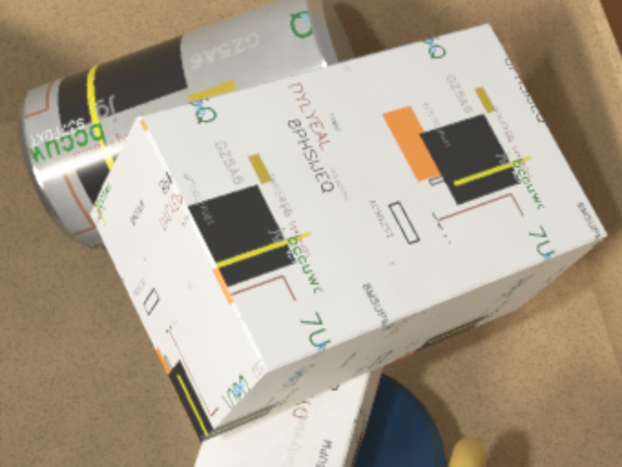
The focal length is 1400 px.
Given the surface at 506,4 and the box at pixel 338,221, return the one closer to the camera. That would be the box at pixel 338,221.
which is deeper the surface at 203,416 or the surface at 77,404 The surface at 77,404 is further away.
20 centimetres — is the surface at 414,155 closer than that to the camera? No
How much distance separates the camera from the surface at 484,46? The depth is 43.9 centimetres.
The surface at 203,416 to the box at pixel 338,221, how far? Close to 7.0 centimetres.
The surface at 73,425 — depth? Maybe 53.3 centimetres.
Depth reading at the surface at 586,50? Maybe 49.1 centimetres.
